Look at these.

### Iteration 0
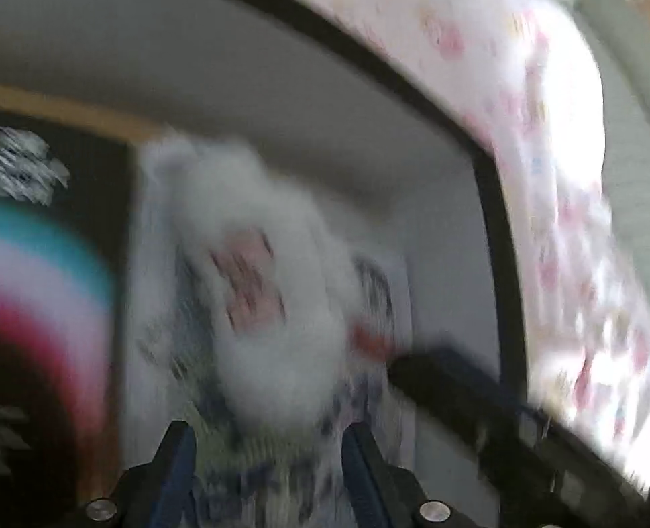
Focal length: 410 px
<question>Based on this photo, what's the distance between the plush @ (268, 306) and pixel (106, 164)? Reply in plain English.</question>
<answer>The segment joining the plush @ (268, 306) and pixel (106, 164) has a length of 8.8 cm.</answer>
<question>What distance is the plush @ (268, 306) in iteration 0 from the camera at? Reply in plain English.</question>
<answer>The plush @ (268, 306) in iteration 0 lies at roughly 17.2 cm from the camera.</answer>

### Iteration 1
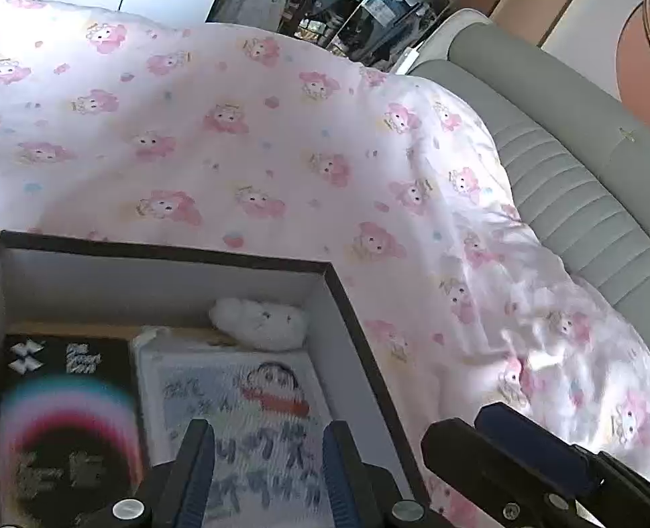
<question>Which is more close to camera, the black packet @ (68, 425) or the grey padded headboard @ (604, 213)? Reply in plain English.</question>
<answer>For the black packet @ (68, 425) versus the grey padded headboard @ (604, 213), closer to the camera is the black packet.</answer>
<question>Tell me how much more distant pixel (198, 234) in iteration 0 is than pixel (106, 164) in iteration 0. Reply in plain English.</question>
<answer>Relative to the camera, pixel (198, 234) in iteration 0 is deeper than pixel (106, 164) in iteration 0 by 2.5 cm.</answer>
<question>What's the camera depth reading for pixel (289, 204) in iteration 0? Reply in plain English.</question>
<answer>Pixel (289, 204) in iteration 0 sits 19.5 cm from the camera.</answer>
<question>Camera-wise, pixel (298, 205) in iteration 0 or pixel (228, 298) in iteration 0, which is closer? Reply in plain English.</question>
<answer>Comparing how far pixel (298, 205) in iteration 0 and pixel (228, 298) in iteration 0 are from the camera, the nearer is pixel (228, 298) in iteration 0.</answer>
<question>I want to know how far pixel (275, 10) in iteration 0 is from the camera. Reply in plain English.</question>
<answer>The distance between the lens and pixel (275, 10) in iteration 0 is 13.5 cm.</answer>
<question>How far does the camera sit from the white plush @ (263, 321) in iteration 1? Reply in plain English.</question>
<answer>The white plush @ (263, 321) in iteration 1 sits 36.2 cm from the camera.</answer>
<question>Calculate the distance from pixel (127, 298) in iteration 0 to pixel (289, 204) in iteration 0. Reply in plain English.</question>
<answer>The estimated distance from pixel (289, 204) in iteration 0 to pixel (127, 298) in iteration 0 is 9.3 cm.</answer>
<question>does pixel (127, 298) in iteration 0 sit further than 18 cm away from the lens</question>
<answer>no</answer>
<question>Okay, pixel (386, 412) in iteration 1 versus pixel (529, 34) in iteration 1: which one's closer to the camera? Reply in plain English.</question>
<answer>Of pixel (386, 412) in iteration 1 and pixel (529, 34) in iteration 1, the lower depth value goes to pixel (386, 412) in iteration 1.</answer>
